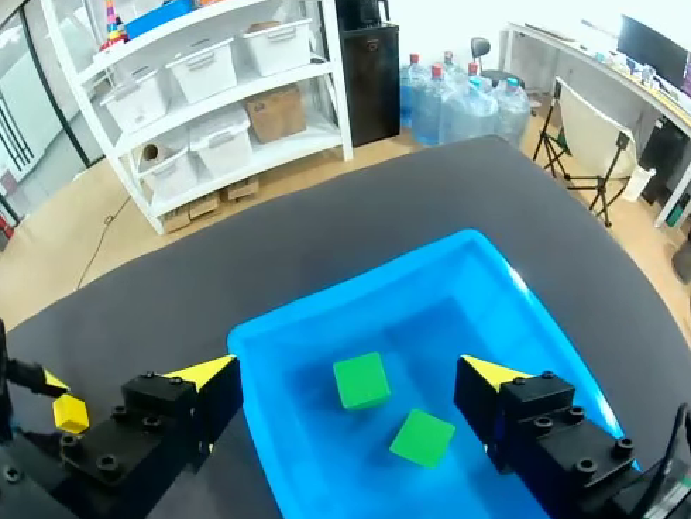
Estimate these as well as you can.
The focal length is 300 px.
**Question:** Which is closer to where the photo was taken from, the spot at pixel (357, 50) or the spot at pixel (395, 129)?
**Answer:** The spot at pixel (357, 50), by the look of it.

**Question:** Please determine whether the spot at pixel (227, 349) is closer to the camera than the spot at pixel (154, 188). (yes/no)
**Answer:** Yes.

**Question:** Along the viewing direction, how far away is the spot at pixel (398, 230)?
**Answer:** It's 283 millimetres away.

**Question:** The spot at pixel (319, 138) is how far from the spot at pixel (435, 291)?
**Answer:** Close to 1424 millimetres.

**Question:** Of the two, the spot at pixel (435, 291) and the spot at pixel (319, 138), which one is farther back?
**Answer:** The spot at pixel (319, 138), I'd say.

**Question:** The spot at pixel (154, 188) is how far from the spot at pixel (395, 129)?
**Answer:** Looks like 1354 millimetres.

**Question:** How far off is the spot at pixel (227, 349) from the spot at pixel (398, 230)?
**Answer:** Estimated: 189 millimetres.

